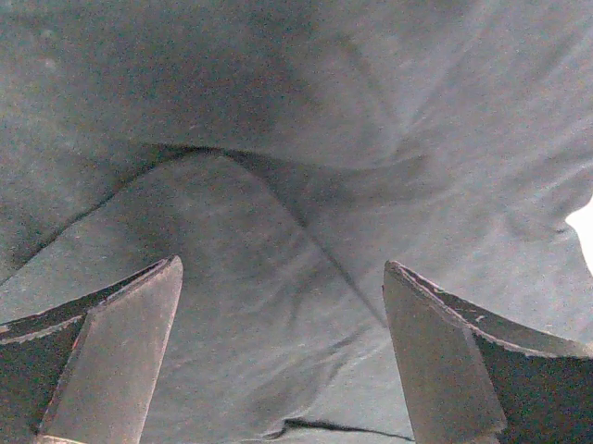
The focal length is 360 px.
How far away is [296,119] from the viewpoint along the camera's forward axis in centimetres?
13.9

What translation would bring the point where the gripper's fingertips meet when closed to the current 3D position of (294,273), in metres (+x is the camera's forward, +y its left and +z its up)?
(0.038, -0.005, -0.008)

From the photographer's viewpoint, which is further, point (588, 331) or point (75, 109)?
point (588, 331)

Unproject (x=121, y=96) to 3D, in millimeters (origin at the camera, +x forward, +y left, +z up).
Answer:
(118, 57, 42)

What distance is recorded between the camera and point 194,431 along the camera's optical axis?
0.247 metres

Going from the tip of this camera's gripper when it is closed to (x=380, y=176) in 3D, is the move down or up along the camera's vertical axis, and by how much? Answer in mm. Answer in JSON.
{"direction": "up", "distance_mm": 40}

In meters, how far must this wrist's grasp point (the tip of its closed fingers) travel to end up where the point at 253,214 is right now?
0.027

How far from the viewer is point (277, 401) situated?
253mm

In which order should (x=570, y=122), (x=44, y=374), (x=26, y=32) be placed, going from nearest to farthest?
(x=44, y=374)
(x=26, y=32)
(x=570, y=122)

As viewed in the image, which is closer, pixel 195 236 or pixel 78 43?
pixel 78 43

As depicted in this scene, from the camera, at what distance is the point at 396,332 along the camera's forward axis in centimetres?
12.8

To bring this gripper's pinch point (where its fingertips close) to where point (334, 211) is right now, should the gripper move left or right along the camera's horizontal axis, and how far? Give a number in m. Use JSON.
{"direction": "right", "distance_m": 0.024}

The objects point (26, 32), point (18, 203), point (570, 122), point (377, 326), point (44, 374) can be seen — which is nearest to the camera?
point (44, 374)

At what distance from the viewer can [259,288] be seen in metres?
0.186

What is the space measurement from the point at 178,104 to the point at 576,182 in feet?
0.716

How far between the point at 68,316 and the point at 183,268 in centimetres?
8.0

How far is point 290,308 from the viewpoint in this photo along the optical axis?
20.1 centimetres

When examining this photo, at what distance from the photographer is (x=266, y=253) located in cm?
17.4

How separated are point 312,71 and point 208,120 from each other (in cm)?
4.2

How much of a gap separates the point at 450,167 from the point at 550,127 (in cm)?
5.5

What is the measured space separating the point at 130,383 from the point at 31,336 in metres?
0.043

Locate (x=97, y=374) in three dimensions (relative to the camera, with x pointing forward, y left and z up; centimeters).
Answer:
(8.8, 4.8, -3.7)

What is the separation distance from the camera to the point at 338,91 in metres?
0.138

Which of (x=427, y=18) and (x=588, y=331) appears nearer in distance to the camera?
(x=427, y=18)

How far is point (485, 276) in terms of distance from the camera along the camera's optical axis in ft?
0.763

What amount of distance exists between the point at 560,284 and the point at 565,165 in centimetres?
11.3

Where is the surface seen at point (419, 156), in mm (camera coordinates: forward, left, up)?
(166, -57, 31)
